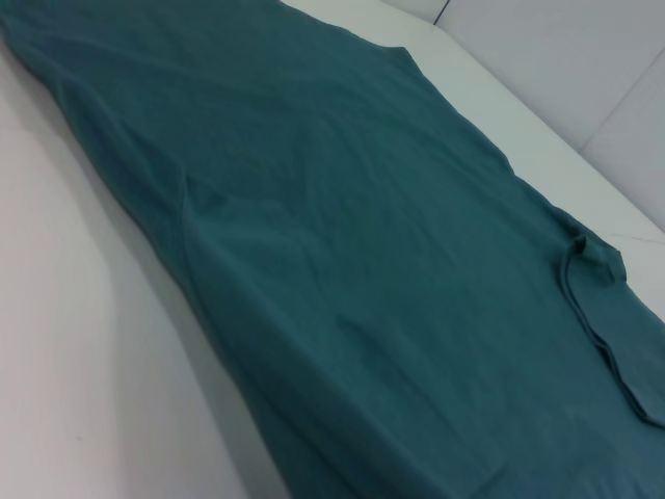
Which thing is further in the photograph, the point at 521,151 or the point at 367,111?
the point at 521,151

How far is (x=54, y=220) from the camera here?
28.7cm

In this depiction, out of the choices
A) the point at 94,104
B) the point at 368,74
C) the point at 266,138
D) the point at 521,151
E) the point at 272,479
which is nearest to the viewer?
the point at 272,479

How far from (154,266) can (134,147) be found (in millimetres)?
93

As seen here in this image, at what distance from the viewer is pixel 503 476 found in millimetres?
301

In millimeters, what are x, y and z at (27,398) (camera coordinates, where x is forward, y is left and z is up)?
(215, 100, -49)

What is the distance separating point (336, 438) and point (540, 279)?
302 millimetres

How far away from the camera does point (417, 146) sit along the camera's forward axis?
0.60 metres

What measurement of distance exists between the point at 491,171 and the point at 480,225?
0.15m

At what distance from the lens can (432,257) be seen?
443 millimetres

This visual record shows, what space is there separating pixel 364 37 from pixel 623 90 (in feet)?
1.28

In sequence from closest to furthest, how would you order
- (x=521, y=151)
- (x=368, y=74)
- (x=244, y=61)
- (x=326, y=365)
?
1. (x=326, y=365)
2. (x=244, y=61)
3. (x=368, y=74)
4. (x=521, y=151)

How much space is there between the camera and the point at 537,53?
102.4 centimetres

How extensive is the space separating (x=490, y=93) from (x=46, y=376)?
871 millimetres

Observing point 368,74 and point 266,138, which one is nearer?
point 266,138

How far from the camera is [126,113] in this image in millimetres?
380

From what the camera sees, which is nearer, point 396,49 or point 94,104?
point 94,104

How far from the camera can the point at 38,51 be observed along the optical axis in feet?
1.26

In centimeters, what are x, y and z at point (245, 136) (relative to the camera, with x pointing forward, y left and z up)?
(43.9, 5.5, 8.1)

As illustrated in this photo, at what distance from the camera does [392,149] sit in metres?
0.57

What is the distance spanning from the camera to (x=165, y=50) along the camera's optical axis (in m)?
0.48

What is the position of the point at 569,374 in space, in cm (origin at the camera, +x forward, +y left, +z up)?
(41.0, -15.7, -7.8)

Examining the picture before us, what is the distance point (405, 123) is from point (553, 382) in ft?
1.08
